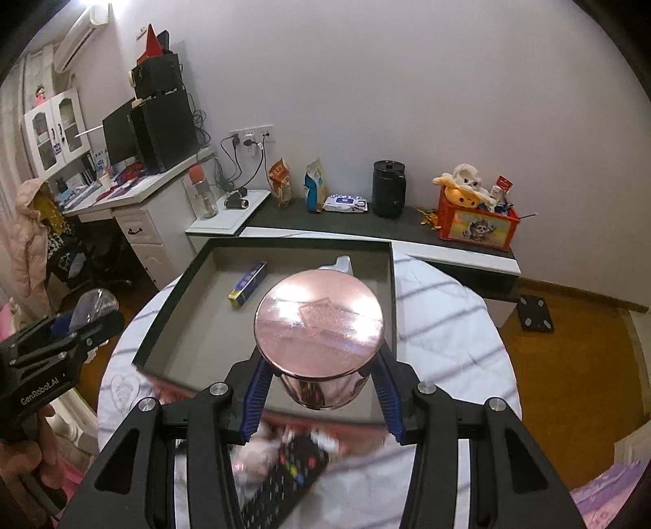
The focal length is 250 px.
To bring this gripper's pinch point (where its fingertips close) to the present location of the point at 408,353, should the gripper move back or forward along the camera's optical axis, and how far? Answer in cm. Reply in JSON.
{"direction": "forward", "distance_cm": 13.6}

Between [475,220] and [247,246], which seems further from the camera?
[475,220]

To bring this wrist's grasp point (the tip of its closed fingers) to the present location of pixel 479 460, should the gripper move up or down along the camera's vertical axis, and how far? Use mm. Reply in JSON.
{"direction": "down", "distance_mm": 18}

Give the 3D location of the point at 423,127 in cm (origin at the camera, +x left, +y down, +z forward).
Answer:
(-41.8, -61.4, 82.5)

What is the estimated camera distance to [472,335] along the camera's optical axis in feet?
0.87

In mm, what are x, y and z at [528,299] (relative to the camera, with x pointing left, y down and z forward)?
(-1207, 118, 1086)

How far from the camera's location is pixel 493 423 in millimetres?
53

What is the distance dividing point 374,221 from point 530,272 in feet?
3.35

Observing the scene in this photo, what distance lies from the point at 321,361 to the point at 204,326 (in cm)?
28.1

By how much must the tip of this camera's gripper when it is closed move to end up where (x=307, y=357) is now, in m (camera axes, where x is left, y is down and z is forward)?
(0.006, -0.009, -0.044)

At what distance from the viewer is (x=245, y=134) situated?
1029mm

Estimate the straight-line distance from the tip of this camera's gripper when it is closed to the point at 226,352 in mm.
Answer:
199

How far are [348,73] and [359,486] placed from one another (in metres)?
1.16

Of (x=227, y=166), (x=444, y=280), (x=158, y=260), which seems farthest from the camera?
(x=227, y=166)

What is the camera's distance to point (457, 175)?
744 millimetres

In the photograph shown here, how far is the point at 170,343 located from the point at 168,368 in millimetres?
34

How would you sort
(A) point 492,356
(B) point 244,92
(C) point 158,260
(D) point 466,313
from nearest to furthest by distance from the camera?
(A) point 492,356, (D) point 466,313, (B) point 244,92, (C) point 158,260

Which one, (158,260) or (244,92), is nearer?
(244,92)

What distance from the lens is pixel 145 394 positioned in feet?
0.78

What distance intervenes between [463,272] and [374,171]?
52.5 cm

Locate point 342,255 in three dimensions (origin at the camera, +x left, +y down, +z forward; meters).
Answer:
(-0.030, -0.032, 0.348)

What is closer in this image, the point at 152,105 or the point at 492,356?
the point at 492,356

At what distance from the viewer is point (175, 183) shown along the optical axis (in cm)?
93.6

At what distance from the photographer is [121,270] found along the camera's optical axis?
4.812ft

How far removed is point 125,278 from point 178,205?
3.475 ft

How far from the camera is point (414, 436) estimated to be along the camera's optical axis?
0.06m

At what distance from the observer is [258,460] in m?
0.17
